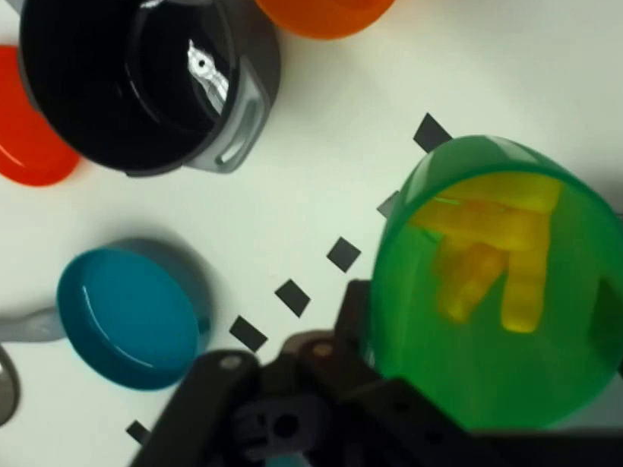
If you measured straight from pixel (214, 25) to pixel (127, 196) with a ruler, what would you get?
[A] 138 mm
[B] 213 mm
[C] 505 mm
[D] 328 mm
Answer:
[A] 138 mm
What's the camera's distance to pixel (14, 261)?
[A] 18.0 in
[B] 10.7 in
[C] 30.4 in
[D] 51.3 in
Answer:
[A] 18.0 in
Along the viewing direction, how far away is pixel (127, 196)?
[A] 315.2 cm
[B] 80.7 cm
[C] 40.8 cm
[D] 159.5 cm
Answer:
[C] 40.8 cm
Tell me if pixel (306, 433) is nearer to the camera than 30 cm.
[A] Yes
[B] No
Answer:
[A] Yes
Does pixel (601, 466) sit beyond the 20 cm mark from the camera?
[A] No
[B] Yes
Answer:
[A] No
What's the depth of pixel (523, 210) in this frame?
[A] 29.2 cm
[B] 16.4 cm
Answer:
[B] 16.4 cm
